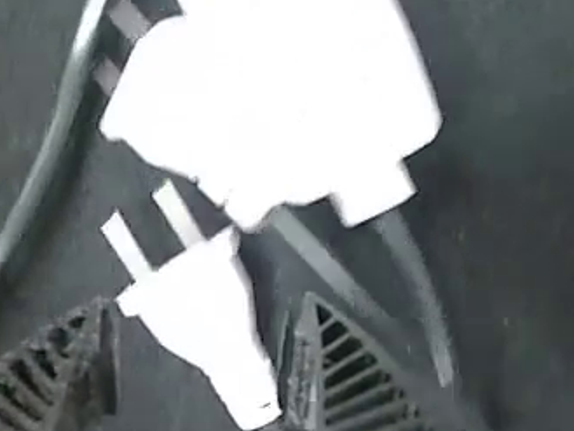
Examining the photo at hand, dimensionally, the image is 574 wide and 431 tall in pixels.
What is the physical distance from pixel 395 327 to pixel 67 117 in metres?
0.079

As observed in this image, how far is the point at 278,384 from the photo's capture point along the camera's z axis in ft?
0.532

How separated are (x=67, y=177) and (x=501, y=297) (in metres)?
0.090

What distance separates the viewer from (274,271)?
162 millimetres

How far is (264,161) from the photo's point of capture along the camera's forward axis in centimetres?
14.2

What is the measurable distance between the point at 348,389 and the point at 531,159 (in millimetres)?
68

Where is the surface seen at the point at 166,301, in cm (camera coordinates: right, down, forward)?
(-2.4, 1.7, 15.7)

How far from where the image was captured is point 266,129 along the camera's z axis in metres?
0.142

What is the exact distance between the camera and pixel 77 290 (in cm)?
16.7

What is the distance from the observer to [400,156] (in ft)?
0.466

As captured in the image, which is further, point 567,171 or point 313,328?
point 567,171

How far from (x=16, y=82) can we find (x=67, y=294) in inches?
1.84

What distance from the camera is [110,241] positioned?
0.539ft

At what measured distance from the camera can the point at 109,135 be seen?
0.530ft

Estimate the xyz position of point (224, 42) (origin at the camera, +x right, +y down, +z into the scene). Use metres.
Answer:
(-0.011, -0.031, 0.141)

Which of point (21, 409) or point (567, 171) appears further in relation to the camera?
point (567, 171)

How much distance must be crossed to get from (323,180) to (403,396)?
48mm

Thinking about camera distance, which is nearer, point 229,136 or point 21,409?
point 21,409

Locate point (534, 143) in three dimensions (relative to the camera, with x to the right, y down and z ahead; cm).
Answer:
(4.5, -1.3, 15.3)

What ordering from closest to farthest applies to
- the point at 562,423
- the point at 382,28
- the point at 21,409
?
1. the point at 21,409
2. the point at 382,28
3. the point at 562,423

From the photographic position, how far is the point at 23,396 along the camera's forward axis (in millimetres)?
103

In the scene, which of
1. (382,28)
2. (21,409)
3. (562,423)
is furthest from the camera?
(562,423)

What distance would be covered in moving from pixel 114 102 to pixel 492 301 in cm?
8.2
